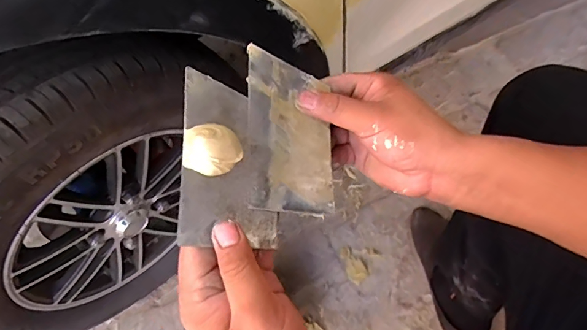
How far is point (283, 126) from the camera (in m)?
0.338
